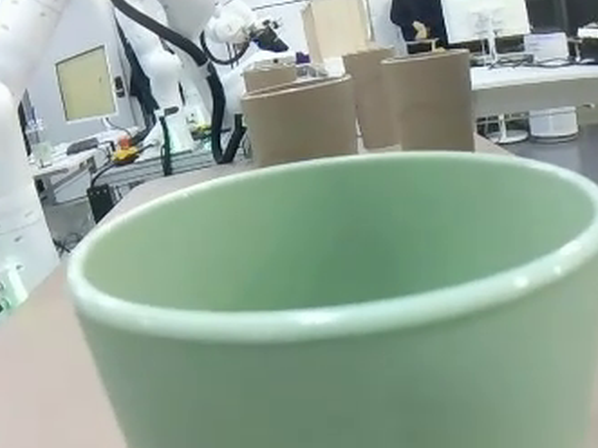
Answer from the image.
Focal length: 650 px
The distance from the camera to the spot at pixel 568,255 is 6.4 centimetres.
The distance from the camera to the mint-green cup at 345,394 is 6.0 centimetres.
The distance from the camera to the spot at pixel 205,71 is 115.2 centimetres.
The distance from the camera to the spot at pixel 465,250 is 11.5 centimetres.
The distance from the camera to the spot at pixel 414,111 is 61.0 centimetres.
